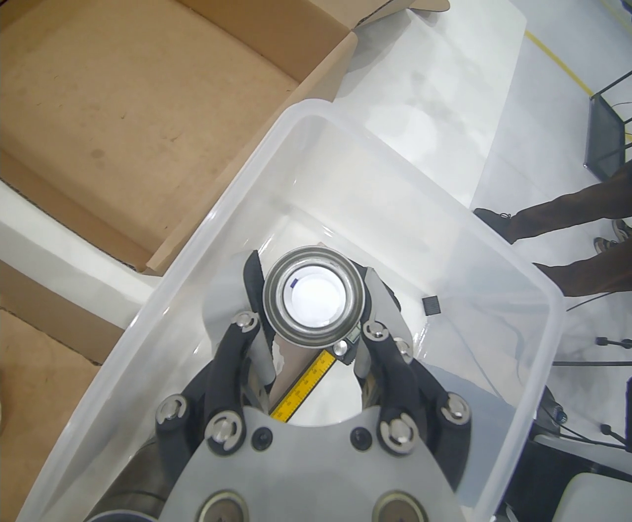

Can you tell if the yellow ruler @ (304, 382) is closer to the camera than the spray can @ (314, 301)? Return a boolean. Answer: false
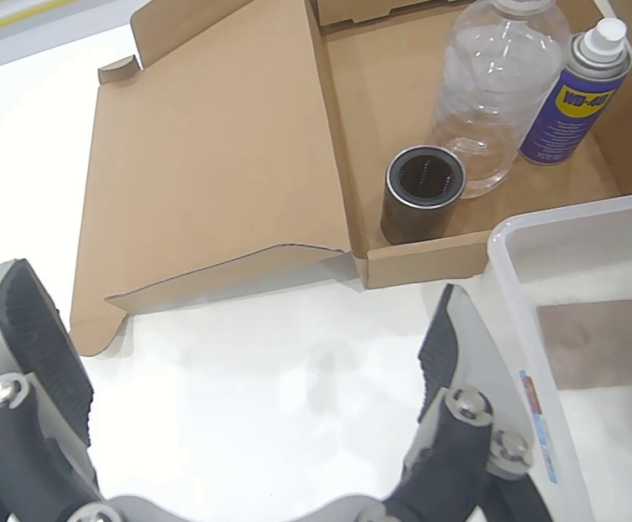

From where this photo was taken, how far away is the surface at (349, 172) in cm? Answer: 36.4
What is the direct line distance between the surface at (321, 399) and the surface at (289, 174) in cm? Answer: 17.3
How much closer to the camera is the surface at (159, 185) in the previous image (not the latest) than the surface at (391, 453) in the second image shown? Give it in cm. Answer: 11.0
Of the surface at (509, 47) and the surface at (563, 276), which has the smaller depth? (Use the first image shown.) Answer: surface at (509, 47)
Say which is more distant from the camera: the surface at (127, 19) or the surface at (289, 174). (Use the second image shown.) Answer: surface at (127, 19)
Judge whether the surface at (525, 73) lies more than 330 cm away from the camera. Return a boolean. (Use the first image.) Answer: false
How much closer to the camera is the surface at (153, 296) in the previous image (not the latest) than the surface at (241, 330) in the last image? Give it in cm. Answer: 23.7
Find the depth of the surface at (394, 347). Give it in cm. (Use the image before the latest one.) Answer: 8.5
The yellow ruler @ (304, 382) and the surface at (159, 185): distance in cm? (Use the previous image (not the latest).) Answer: 19.0
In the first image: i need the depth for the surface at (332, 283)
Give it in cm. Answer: 9.7
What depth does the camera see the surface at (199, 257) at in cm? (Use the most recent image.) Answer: 31.9
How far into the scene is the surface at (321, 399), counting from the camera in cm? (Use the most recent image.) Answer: 30.7
